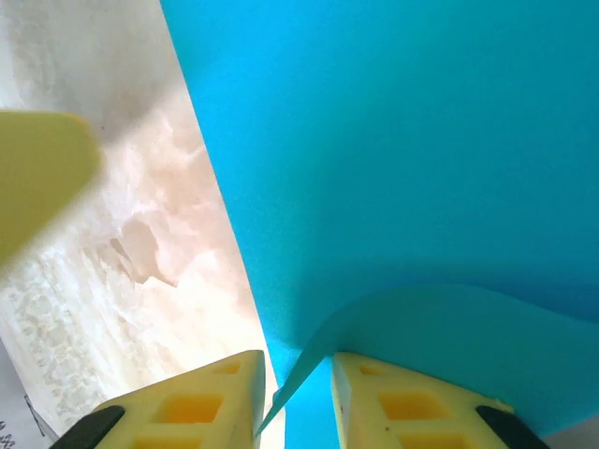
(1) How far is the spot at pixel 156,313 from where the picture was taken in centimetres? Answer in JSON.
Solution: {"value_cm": 15.0}
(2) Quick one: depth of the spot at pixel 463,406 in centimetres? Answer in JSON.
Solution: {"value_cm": 6.3}
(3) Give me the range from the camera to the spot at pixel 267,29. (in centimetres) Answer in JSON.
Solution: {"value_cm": 7.2}
